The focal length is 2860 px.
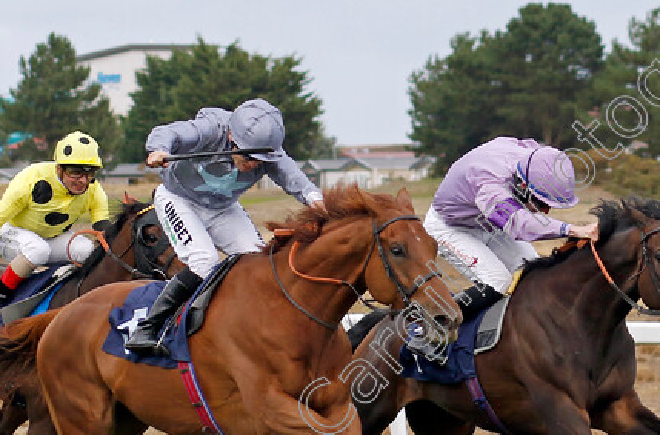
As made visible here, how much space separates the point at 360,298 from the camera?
10.8 meters

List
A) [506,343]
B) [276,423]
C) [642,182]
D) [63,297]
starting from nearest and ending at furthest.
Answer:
[276,423] → [506,343] → [63,297] → [642,182]

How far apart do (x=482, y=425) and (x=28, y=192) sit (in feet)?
14.3

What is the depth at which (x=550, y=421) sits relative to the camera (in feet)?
39.2

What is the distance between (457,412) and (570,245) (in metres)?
0.90

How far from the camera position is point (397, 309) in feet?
34.2

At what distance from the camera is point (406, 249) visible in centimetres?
1003

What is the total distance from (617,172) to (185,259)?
5555 cm

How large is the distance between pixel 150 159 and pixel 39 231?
4516mm

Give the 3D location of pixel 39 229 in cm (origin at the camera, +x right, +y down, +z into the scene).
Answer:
(-169, 7, 1662)

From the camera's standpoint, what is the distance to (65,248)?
16.5 metres

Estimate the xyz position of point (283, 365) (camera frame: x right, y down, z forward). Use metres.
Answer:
(-0.17, 0.55, 10.57)

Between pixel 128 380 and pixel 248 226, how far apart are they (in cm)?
238

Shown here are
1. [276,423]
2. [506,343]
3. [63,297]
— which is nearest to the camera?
[276,423]

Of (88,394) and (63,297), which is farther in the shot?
(63,297)

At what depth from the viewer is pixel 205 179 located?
13181 millimetres

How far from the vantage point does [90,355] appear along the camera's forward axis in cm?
1165

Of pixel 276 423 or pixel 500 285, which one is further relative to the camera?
pixel 500 285

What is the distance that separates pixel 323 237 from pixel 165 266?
4.73 meters

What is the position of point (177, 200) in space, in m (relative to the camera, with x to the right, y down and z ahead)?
(-0.70, -0.08, 13.20)

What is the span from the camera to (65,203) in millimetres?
16483

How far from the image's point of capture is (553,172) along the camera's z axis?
517 inches
